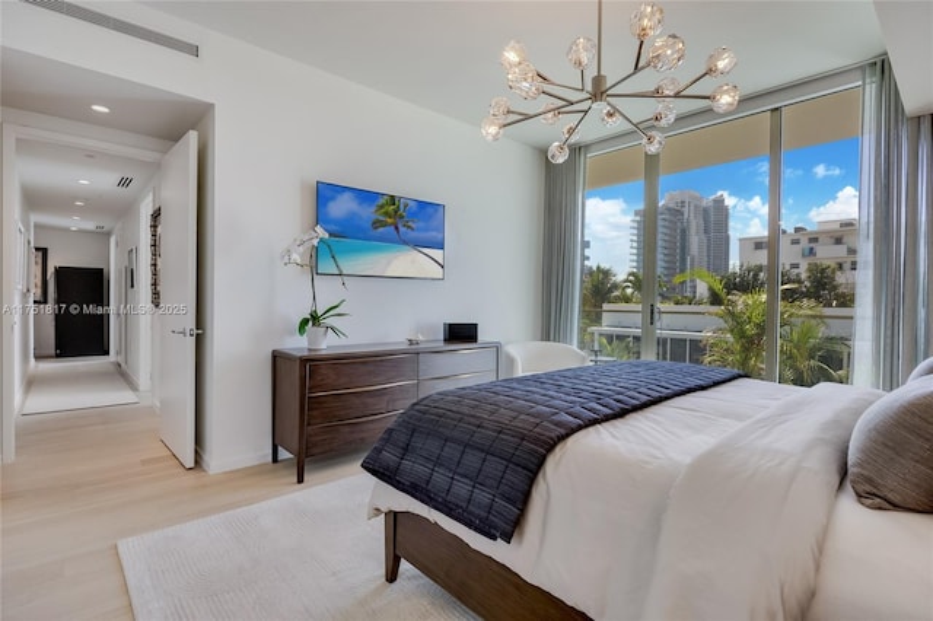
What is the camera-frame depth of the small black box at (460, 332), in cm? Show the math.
Edges: (443, 332), (478, 332)
Actual size across the line of sight ≈ 31.9 cm
Size in pixels = 478 - 443 = 35 px
Focal length ≈ 440 px
Distance = focal length × actual size / size in pixels = 440 × 31.9 / 35 = 401.0 cm
